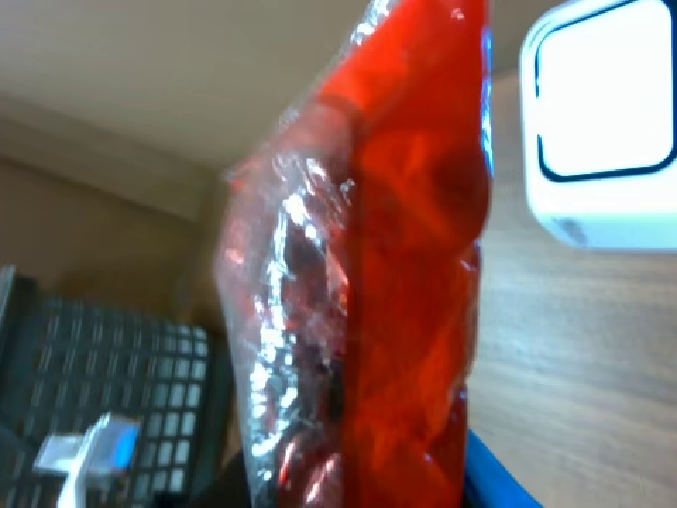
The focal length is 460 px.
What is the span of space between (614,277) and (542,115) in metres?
0.109

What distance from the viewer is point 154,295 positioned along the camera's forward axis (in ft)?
2.871

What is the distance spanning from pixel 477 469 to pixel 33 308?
0.562m

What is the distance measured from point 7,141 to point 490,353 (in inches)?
32.65

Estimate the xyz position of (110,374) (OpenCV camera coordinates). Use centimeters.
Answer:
(-26.3, 14.0, 54.4)

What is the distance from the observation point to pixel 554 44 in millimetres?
240

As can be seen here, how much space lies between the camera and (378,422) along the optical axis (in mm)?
60

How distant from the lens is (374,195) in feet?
0.210

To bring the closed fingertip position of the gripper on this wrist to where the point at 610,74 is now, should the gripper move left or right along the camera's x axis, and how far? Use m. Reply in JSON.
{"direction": "right", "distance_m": 0.129}

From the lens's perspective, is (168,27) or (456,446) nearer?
(456,446)

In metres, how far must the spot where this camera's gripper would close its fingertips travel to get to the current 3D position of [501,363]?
0.251

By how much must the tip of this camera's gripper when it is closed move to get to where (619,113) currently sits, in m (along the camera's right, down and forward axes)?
(0.133, -0.103, 0.120)

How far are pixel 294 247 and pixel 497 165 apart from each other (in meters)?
0.328

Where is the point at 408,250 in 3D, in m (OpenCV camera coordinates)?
(0.010, 0.000, 0.065)

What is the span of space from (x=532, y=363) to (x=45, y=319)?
49.4 cm

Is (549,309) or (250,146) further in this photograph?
(250,146)

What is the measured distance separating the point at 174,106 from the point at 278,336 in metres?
0.685

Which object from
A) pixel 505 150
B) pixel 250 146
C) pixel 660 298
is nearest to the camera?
pixel 660 298

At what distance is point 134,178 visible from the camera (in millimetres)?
872

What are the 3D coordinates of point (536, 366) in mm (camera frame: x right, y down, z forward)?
(132, 74, 295)

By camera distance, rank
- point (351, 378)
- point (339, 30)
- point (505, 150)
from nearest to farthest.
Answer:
1. point (351, 378)
2. point (505, 150)
3. point (339, 30)

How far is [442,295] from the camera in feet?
0.214

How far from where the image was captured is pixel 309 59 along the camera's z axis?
1.609 feet

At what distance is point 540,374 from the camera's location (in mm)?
292

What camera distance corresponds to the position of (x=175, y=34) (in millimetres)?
508

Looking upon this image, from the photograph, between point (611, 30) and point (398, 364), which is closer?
point (398, 364)

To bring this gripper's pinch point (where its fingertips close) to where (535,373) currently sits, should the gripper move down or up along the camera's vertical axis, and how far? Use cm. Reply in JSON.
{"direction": "down", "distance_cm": 4.4}
